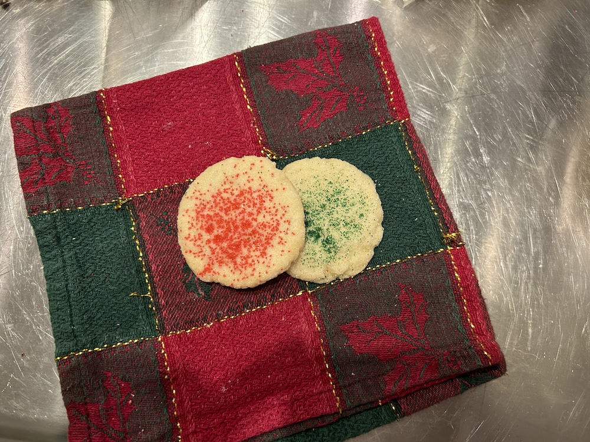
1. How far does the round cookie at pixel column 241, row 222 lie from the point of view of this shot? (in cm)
around 29.1 cm
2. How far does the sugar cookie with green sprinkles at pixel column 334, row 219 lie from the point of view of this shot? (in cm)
around 29.7 cm
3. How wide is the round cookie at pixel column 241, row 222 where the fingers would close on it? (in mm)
around 62 mm
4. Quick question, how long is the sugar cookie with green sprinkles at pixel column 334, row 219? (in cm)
around 5.6 cm
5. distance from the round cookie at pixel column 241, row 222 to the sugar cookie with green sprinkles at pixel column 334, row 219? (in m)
around 0.044 m
